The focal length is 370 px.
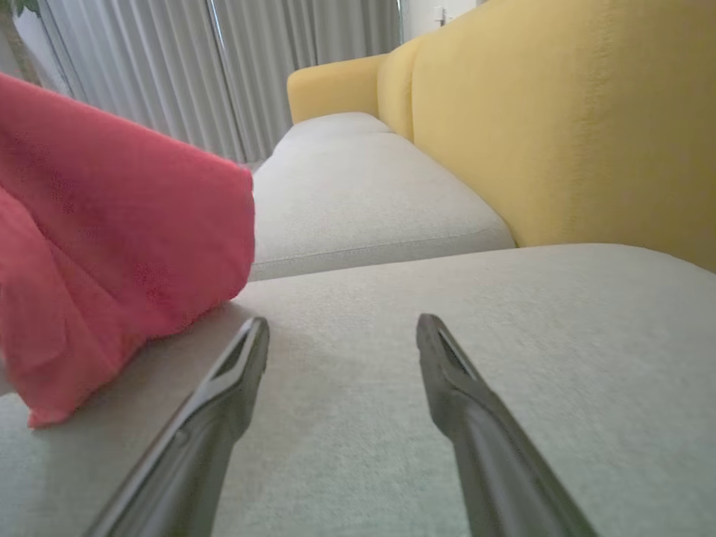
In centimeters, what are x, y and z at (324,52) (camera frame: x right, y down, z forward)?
(-28.8, -180.0, 319.5)

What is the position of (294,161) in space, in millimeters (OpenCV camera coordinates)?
(-189, -314, 1106)

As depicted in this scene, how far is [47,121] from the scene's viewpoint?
186 mm

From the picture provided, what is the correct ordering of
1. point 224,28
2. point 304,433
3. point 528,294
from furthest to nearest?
point 224,28 > point 528,294 > point 304,433

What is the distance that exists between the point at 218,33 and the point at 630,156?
11.448 ft

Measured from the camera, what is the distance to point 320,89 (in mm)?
2561

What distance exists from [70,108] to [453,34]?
98.0cm

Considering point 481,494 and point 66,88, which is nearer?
point 481,494

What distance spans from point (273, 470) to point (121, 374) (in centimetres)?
16.1

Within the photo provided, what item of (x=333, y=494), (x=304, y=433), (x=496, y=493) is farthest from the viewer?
(x=304, y=433)

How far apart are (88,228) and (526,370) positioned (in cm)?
28.7

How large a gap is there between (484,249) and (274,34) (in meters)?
3.276

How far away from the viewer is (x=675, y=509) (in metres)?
0.157

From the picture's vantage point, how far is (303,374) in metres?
0.251

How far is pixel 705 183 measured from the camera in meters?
0.484

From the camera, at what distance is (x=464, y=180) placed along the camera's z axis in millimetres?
879

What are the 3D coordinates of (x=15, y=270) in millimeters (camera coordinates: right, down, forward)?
(-150, 0, 150)

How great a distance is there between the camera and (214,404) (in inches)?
2.95

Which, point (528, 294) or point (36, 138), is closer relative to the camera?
point (36, 138)

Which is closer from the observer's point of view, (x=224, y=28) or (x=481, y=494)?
(x=481, y=494)

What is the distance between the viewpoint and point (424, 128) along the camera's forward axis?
4.196 feet

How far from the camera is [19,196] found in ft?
0.598

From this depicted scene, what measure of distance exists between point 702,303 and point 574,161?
264mm
